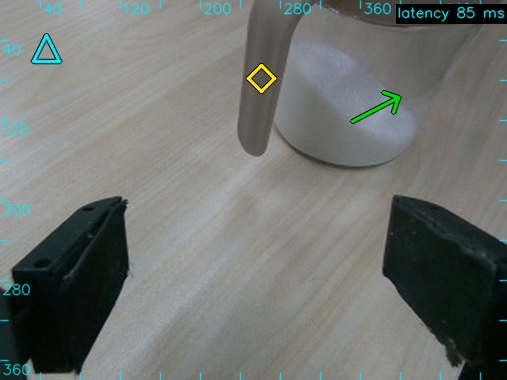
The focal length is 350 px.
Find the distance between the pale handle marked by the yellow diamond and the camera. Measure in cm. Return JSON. {"estimate_cm": 12.6}
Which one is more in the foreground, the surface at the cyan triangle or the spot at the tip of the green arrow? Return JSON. {"estimate": "spot at the tip of the green arrow"}
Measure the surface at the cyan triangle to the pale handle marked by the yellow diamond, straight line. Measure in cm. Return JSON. {"estimate_cm": 18.9}
